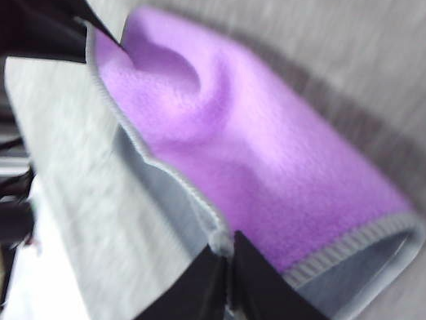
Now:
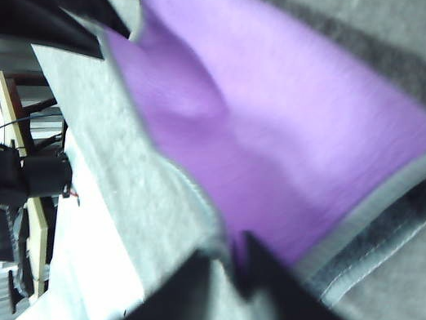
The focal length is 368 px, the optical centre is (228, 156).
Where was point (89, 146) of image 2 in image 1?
[56, 197]
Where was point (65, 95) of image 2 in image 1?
[37, 143]
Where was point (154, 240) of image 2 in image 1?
[114, 300]
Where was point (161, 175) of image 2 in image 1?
[127, 236]
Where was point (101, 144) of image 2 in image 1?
[69, 197]
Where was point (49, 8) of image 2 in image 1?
moved
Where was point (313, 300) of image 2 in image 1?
on the gripper
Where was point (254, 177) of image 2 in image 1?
hidden
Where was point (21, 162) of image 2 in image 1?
out of view
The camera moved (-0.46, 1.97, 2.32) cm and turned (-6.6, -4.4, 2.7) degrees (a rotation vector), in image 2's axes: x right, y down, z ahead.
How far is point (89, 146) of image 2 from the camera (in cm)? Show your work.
Match in image 1: (56, 197)
Lens distortion: small
Corrected for the turn = (56, 197) rotated by (6.6, 4.4, -2.7) degrees = (91, 161)
Parallax in y = 161 - 146 = 15 px
Pixels from centre = 161 - 156 = 5 px
Depth = (focal length * move down - pixels from centre * move ahead) / parallax = (368 * 1.97 - 5 * 2.32) / 15 = (724.96 - 11.6) / 15 = 713.36 / 15 = 47.6 cm
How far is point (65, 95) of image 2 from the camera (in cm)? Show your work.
Match in image 1: (37, 143)
Lens distortion: small
Corrected for the turn = (37, 143) rotated by (6.6, 4.4, -2.7) degrees = (69, 110)
Parallax in y = 110 - 95 = 15 px
Pixels from centre = 110 - 156 = -46 px
Depth = (focal length * move down - pixels from centre * move ahead) / parallax = (368 * 1.97 - (-46) * 2.32) / 15 = (724.96 - (-106.72)) / 15 = 831.68 / 15 = 55.4 cm
